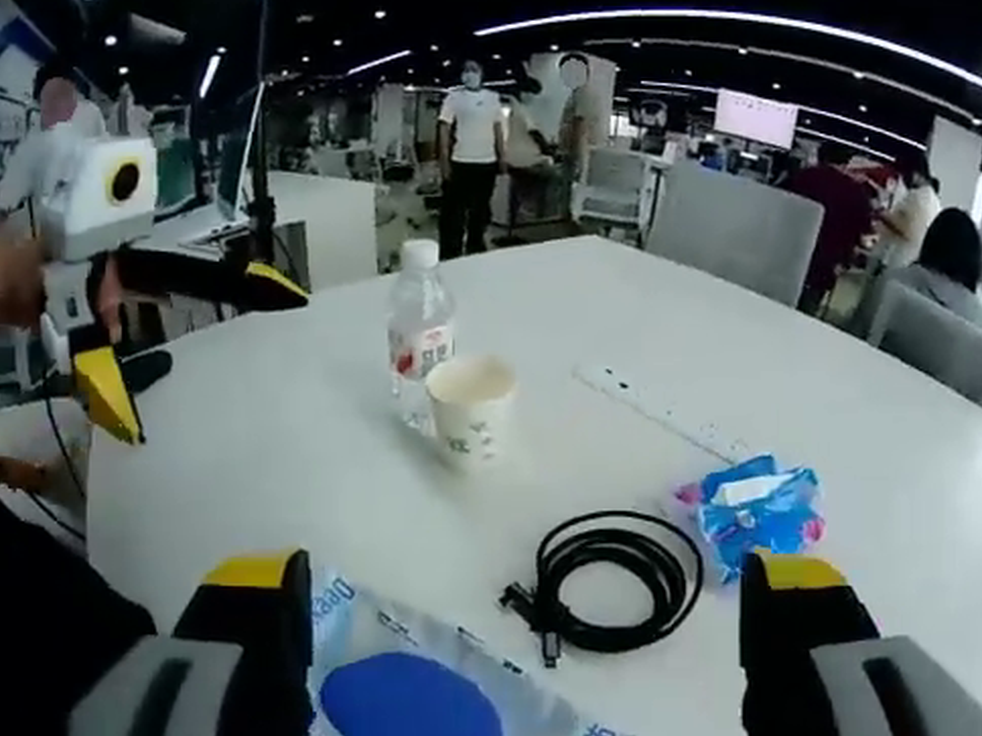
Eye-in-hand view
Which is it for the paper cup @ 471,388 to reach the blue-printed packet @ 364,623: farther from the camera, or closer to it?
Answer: closer
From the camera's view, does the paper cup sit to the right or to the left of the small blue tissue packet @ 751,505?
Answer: left
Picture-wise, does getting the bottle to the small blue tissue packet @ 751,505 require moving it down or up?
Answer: down
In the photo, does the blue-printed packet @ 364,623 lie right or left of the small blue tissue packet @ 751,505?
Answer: left
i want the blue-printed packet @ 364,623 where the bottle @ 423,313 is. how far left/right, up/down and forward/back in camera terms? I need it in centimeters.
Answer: 1.9 right; 21.1 up; 12.6 forward
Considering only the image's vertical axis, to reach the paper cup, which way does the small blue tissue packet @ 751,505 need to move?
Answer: up
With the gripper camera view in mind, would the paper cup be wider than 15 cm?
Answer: No
